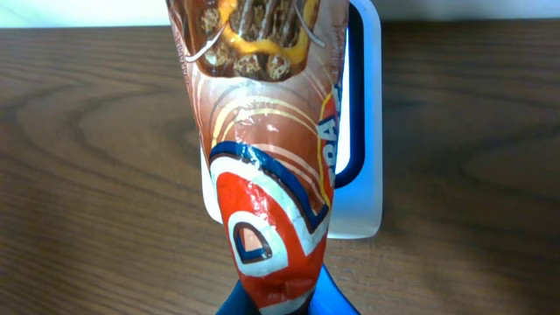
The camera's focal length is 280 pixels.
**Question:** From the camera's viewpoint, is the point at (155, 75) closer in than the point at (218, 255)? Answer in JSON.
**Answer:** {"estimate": false}

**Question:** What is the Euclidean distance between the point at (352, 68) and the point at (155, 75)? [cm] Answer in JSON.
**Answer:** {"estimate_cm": 19.6}

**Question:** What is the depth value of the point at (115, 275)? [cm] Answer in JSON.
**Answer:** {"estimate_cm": 21.1}

